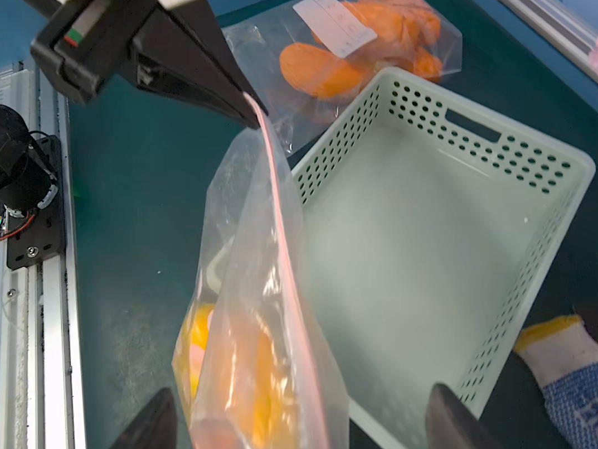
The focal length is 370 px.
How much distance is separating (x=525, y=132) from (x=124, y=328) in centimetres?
50.2

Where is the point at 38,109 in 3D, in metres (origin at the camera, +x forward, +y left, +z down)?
(0.626, 0.450, -0.186)

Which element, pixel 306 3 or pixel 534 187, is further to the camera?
pixel 306 3

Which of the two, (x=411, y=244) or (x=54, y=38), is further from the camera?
(x=411, y=244)

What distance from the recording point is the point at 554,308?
1.346 feet

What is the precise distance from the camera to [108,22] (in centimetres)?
15.9

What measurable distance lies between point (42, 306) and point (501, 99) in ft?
2.221

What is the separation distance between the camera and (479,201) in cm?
47.3

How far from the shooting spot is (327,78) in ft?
1.564

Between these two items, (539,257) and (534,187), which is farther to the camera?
(534,187)

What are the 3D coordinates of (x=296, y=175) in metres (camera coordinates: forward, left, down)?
(0.426, 0.003, -0.053)

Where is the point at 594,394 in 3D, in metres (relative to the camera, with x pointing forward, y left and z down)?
(0.363, -0.274, 0.145)

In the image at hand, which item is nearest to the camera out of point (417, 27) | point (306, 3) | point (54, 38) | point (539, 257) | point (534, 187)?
point (54, 38)

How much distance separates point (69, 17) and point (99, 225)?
15.87 inches

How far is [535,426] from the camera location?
366 millimetres

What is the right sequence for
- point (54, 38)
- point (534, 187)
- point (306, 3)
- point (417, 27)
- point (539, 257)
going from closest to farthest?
point (54, 38)
point (539, 257)
point (534, 187)
point (417, 27)
point (306, 3)

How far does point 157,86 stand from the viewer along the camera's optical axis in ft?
0.665

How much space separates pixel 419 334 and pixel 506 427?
104 millimetres

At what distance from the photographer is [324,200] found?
0.493 m

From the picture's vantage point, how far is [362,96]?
0.470m

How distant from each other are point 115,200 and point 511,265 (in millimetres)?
517

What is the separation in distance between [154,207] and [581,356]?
0.513 m

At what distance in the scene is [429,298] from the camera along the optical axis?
425mm
